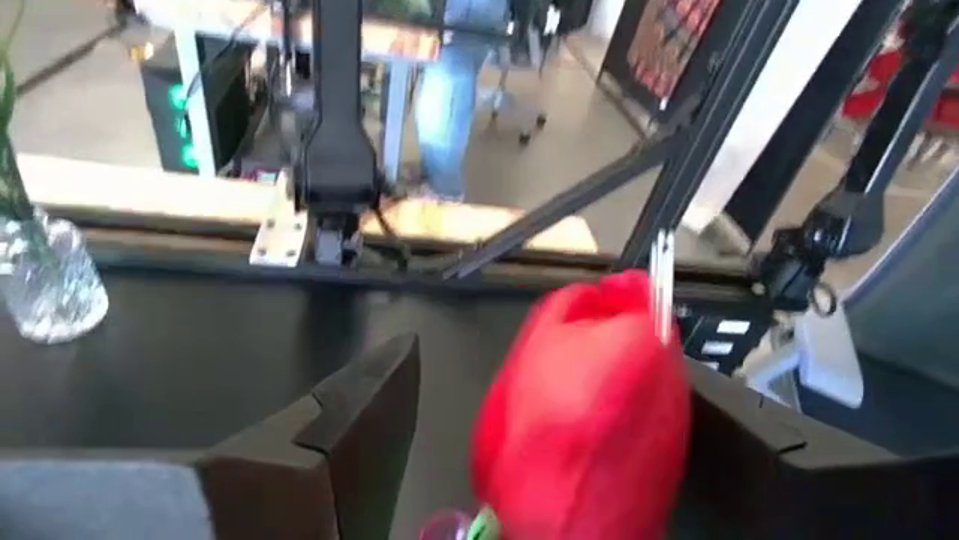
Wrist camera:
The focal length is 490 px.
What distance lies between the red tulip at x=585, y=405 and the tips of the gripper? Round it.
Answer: 4 centimeters
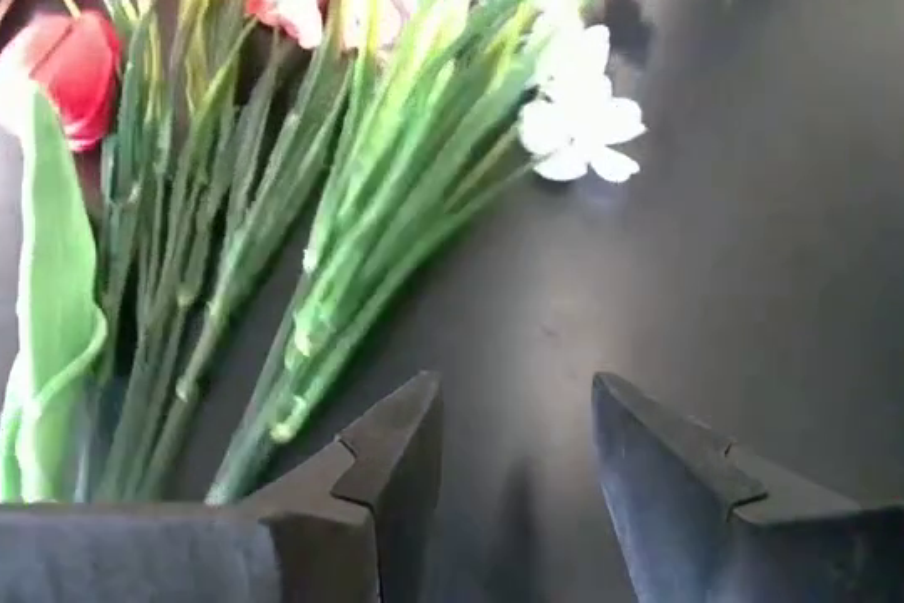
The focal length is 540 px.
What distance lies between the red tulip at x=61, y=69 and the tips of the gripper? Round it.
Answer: 16 centimeters
